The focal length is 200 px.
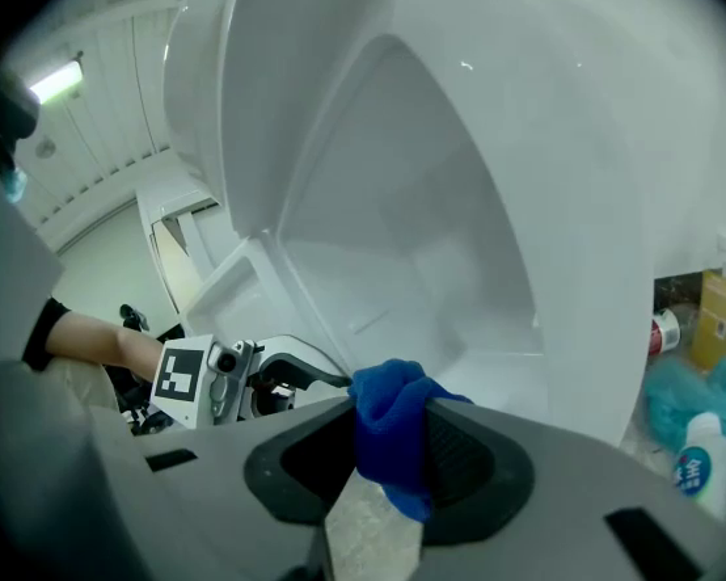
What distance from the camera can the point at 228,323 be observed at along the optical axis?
13.81 inches

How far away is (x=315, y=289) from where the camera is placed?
0.822 ft

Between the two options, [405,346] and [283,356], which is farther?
[405,346]

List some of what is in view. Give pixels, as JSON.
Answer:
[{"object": "blue label", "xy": [701, 468]}, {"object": "small can", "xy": [665, 329]}, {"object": "amber-yellow bottle", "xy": [716, 318]}]

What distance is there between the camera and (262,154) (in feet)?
0.40

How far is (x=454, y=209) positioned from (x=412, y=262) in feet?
0.36

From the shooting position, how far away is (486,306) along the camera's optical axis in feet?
0.79

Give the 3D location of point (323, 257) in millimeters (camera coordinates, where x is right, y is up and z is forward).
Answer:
(-52, 43, 258)

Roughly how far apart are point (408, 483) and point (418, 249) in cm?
27.2

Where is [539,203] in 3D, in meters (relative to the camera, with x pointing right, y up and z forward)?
(0.048, 0.025, 0.040)

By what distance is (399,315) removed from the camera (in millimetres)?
292

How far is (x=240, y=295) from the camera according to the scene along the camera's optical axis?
0.32 m

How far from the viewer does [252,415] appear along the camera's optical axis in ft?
0.52

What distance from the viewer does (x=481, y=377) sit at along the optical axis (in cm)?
23.7

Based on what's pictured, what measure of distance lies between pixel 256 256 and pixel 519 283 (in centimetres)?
33.3

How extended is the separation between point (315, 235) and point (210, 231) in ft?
1.96

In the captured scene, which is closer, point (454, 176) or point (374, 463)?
point (374, 463)

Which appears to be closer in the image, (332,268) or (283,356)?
(283,356)
